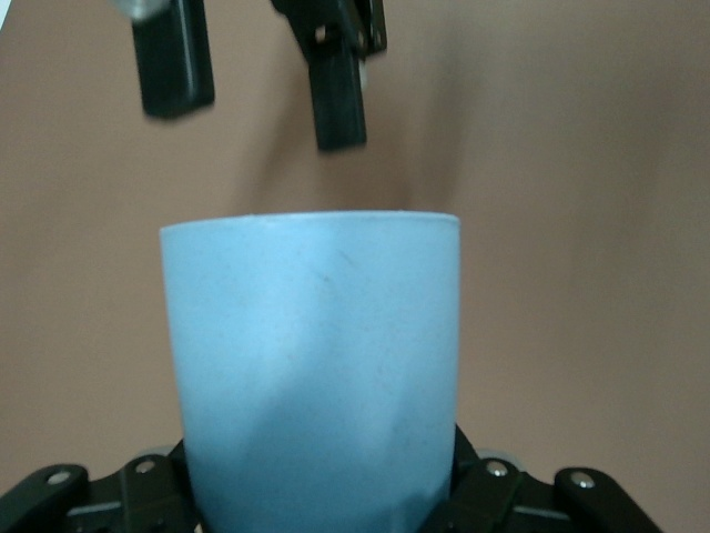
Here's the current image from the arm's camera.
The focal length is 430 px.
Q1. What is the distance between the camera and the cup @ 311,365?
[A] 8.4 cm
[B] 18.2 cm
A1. [A] 8.4 cm

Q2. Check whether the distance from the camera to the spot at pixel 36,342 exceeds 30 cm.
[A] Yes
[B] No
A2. [A] Yes

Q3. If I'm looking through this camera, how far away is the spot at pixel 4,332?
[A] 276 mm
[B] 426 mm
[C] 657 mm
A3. [B] 426 mm

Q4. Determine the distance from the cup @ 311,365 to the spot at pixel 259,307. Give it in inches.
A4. 0.6 in

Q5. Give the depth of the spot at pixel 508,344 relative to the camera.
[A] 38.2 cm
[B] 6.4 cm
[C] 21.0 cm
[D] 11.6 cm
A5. [A] 38.2 cm

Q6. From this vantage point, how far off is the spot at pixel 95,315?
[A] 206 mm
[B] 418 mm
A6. [B] 418 mm

